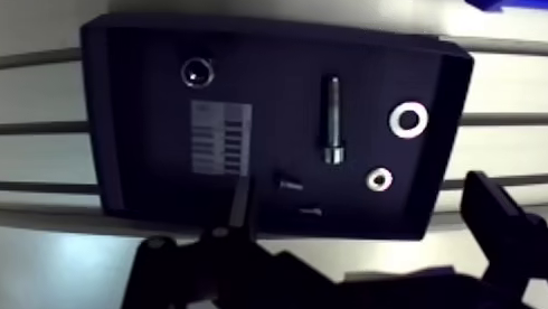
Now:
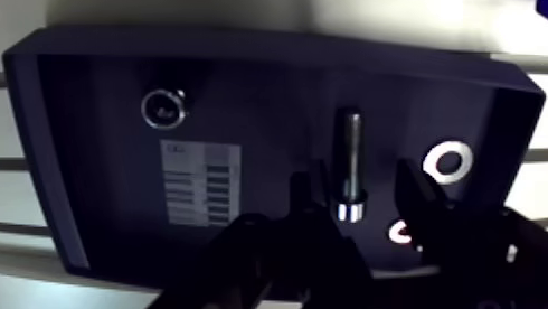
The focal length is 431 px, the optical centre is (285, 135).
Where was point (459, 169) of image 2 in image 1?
[417, 126]
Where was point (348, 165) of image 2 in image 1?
[330, 117]
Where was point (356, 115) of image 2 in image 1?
[335, 78]
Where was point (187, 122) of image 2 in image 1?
[214, 84]
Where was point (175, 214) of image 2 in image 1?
[197, 164]
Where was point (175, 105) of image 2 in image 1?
[206, 70]
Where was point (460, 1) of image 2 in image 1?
out of view
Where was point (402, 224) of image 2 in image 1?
[377, 172]
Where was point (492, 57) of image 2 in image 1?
[440, 38]
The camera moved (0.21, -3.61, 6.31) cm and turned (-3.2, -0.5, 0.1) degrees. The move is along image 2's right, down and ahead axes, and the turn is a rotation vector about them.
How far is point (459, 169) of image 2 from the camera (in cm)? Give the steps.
In image 1: (417, 126)
Lens distortion: too large to triangulate
Depth ≈ 18.7 cm
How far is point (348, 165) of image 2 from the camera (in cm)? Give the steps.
In image 1: (330, 117)
Lens distortion: small
Without the rotation = (330, 117) rotated by (3.2, 0.5, -0.1) degrees = (334, 93)
Shift in y = 93 - 165 = -72 px
Pixels from centre = 93 - 135 = -42 px
Depth = (focal length · move down - pixels from centre · move ahead) / shift = (431 · (-3.61) - (-42) · 6.31) / (-72) = (-1555.91 - (-265.02)) / (-72) = -1290.89 / (-72) = 17.9 cm
